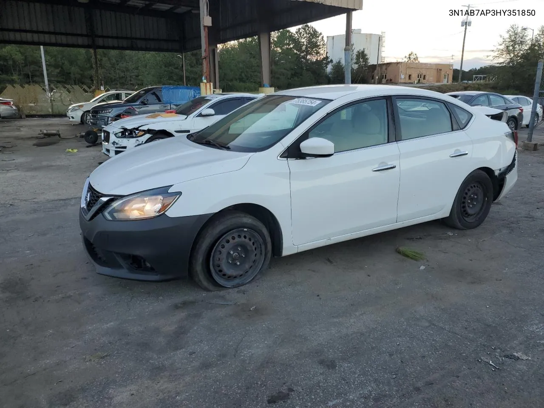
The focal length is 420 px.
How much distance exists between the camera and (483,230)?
204 inches

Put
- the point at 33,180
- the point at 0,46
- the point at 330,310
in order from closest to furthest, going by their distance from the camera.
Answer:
1. the point at 330,310
2. the point at 33,180
3. the point at 0,46

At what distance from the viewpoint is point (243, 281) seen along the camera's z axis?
370cm

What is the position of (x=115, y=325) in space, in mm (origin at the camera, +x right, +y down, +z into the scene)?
(-1165, 905, 3135)

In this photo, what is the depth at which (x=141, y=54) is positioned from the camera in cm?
6141

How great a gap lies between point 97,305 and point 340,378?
80.4 inches

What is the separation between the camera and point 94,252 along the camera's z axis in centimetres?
354

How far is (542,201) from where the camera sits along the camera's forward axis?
646 centimetres

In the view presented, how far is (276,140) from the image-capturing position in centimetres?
372

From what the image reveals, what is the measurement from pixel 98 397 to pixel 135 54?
6629 cm

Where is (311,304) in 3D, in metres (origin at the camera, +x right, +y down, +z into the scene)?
(0.33, 0.83, 3.46)

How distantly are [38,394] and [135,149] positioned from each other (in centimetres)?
266

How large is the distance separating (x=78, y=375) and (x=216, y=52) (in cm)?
2247

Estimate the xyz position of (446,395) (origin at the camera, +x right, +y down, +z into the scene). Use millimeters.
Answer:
(1015, 1109, 2439)

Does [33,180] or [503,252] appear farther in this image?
[33,180]

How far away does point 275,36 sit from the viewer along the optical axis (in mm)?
63469

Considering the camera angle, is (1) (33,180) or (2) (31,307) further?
(1) (33,180)

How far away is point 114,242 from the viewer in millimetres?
3252

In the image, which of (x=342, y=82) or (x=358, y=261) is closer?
(x=358, y=261)

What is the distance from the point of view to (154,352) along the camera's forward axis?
9.27 ft

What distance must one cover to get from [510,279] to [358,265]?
139cm

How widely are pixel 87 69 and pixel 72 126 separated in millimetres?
44840

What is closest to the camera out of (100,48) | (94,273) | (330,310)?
(330,310)
